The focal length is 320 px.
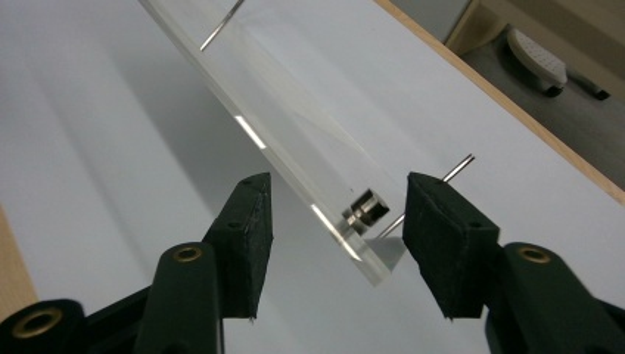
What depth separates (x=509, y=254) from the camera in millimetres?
67

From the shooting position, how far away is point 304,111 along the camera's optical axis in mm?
334

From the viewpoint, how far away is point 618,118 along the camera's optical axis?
63.12 inches

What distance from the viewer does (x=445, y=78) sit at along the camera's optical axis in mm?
419

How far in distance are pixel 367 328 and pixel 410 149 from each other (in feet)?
0.606

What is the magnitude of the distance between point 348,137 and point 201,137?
142mm

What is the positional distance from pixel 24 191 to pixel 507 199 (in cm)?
42.1

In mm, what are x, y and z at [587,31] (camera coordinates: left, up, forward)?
(-933, 491, 1080)

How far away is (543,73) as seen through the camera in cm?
153.4

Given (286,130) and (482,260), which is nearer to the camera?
(482,260)

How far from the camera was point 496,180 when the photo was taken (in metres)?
0.338

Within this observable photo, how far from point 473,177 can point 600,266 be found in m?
0.139

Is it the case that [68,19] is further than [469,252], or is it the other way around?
[68,19]

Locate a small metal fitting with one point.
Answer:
(367, 207)

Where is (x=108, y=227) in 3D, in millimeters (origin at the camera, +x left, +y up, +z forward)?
(147, -37, 229)

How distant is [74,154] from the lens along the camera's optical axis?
255 millimetres

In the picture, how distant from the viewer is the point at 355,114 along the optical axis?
0.348 m

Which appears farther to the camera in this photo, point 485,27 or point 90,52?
point 485,27
